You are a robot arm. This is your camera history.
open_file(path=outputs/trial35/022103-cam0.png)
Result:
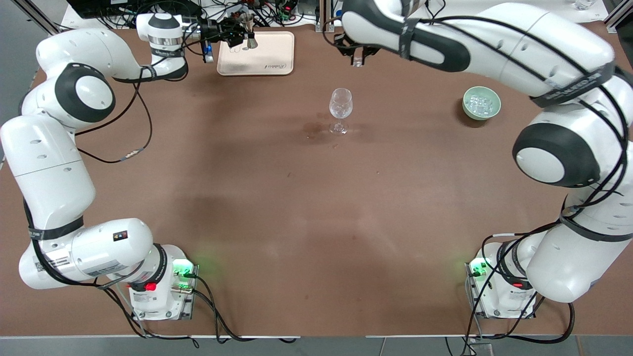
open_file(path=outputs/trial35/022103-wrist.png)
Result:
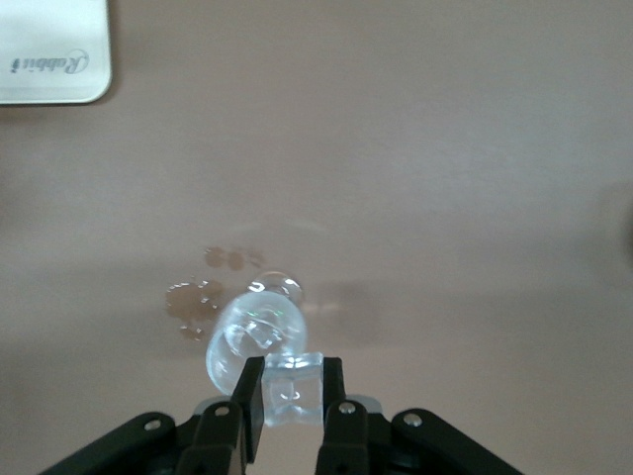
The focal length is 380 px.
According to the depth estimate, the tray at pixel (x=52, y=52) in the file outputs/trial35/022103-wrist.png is 438 millimetres from the camera.
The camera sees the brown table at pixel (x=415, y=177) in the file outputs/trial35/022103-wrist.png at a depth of 458 millimetres.
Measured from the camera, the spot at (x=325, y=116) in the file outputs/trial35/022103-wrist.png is 450 millimetres away.
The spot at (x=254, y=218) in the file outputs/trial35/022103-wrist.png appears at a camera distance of 459 millimetres.
